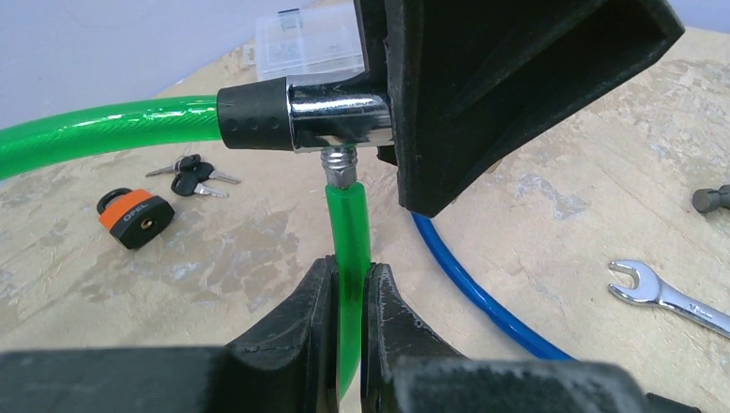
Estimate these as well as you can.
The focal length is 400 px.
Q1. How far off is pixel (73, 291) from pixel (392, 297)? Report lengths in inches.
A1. Best guess: 12.1 inches.

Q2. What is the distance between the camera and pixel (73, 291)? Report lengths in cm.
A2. 30.9 centimetres or so.

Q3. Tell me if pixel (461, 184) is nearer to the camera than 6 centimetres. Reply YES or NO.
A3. NO

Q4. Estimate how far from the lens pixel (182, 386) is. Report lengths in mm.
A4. It's about 32 millimetres away.

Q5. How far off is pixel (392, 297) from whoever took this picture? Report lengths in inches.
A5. About 4.1 inches from the camera.

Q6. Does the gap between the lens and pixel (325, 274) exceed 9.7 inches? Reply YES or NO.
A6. NO

